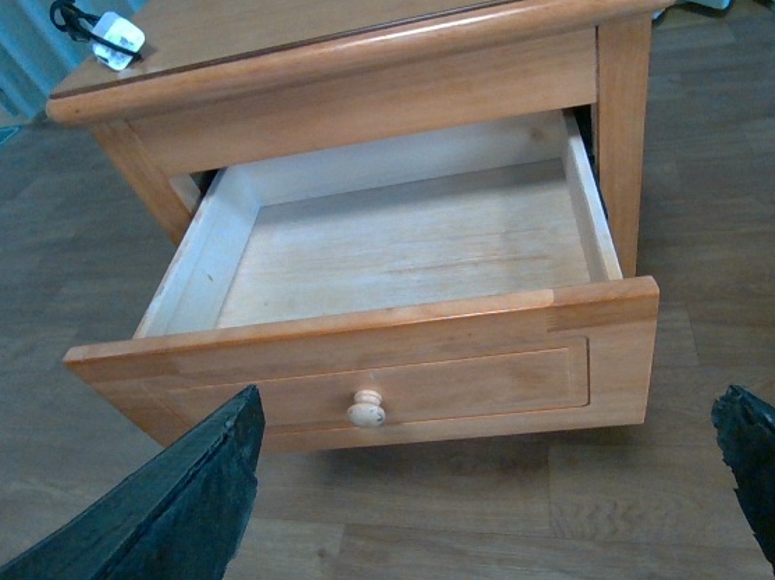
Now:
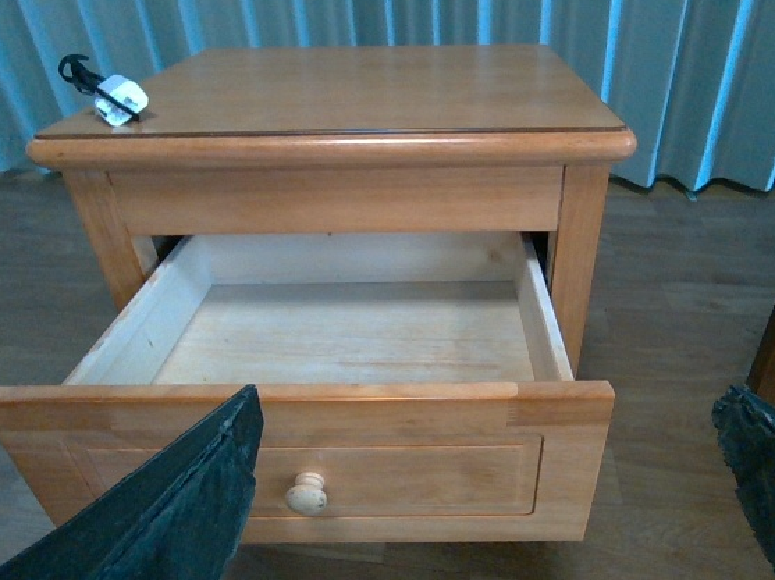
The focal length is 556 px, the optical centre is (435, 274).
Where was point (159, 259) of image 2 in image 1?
[201, 193]
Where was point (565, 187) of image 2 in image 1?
[601, 51]
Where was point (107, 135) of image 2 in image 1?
[114, 83]
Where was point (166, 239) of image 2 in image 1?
[203, 174]
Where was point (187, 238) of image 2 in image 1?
[222, 170]
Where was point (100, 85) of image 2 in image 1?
[95, 28]
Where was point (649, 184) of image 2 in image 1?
[725, 4]
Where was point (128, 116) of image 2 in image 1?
[129, 57]
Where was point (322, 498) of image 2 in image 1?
[379, 413]
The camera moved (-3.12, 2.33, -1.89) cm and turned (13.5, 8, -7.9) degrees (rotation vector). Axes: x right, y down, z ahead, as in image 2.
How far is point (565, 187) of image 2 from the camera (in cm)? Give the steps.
Same point in image 1: (601, 51)
Lens distortion: small
Corrected for the turn = (601, 51) rotated by (-13.5, -8, 7.9) degrees = (530, 214)
Shift in x = 530 − 565 = -35 px
Pixels from centre = 530 − 435 = 95 px
Depth = (focal length × move right − pixels from centre × move ahead) / shift = (556 × (-3.12) − 95 × (-1.89)) / (-35) = (-1734.72 − (-179.55)) / (-35) = -1555.17 / (-35) = 44.4 cm
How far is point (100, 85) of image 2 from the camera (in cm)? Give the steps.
Same point in image 1: (95, 28)
Lens distortion: small
Corrected for the turn = (95, 28) rotated by (-13.5, -8, 7.9) degrees = (44, 108)
Shift in x = 44 − 100 = -56 px
Pixels from centre = 44 − 435 = -391 px
Depth = (focal length × move right − pixels from centre × move ahead) / shift = (556 × (-3.12) − (-391) × (-1.89)) / (-56) = (-1734.72 − 738.99) / (-56) = -2473.71 / (-56) = 44.2 cm
